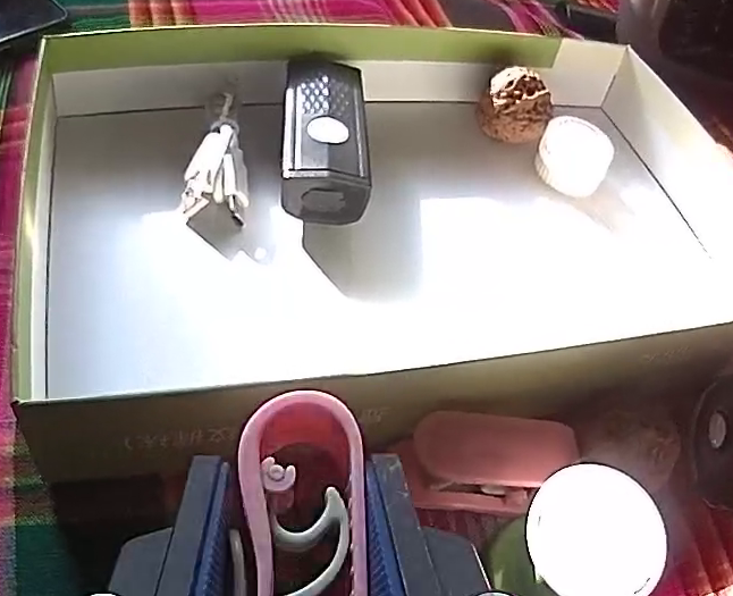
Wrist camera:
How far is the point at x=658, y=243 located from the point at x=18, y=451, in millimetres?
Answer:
Close to 228 millimetres.
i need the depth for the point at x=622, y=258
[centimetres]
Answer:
Maybe 24.1 centimetres.
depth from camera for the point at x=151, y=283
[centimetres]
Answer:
Somewhere near 19.3 centimetres.
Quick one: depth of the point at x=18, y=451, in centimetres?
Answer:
That's 15.3 centimetres.
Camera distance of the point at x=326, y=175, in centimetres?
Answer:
Approximately 20.5 centimetres.
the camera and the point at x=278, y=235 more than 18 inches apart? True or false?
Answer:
false
